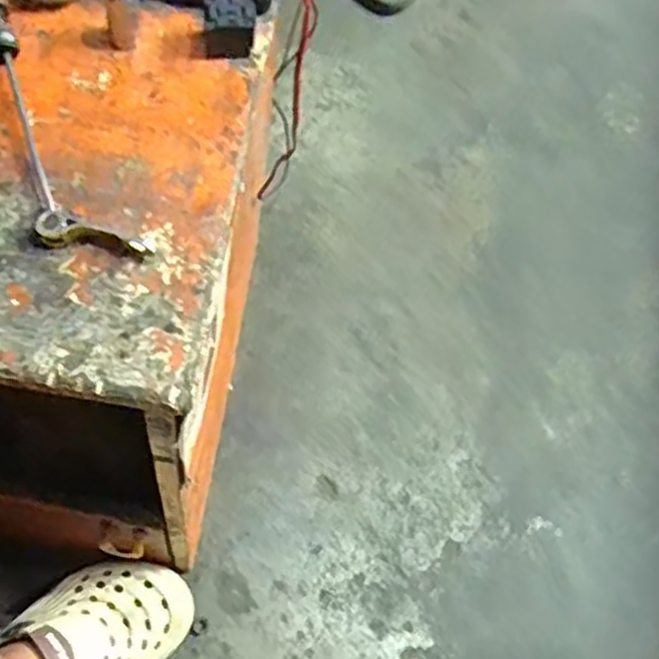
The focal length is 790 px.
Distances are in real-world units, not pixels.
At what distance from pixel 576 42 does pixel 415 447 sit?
707 millimetres

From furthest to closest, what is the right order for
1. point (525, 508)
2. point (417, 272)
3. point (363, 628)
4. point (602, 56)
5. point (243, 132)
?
1. point (602, 56)
2. point (417, 272)
3. point (525, 508)
4. point (363, 628)
5. point (243, 132)

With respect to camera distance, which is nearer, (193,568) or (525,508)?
(193,568)

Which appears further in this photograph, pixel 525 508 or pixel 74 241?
pixel 525 508

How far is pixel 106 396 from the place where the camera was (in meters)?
0.413

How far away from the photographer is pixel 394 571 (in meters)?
0.861

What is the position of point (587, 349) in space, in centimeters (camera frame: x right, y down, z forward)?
(31.1, 3.0, 102.1)

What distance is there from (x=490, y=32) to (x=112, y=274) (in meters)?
0.997

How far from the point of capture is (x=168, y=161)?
1.592ft

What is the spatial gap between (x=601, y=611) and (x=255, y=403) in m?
0.444

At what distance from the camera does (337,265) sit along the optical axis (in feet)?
3.389

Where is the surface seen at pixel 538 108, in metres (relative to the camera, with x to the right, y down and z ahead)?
(0.288, -0.306, 1.209)

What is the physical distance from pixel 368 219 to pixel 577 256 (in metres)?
0.274

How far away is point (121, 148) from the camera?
19.15 inches

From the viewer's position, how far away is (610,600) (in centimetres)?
88.0

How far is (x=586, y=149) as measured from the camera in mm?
1183

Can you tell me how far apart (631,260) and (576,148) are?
0.609 feet

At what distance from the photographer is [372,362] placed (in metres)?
0.982

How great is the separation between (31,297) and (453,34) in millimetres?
994

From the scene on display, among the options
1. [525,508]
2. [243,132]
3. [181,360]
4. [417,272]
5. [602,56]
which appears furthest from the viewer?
[602,56]

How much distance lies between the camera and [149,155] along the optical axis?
0.486 meters

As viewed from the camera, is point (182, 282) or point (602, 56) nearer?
point (182, 282)

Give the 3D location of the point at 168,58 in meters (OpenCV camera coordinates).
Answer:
(-0.106, -0.173, 0.522)
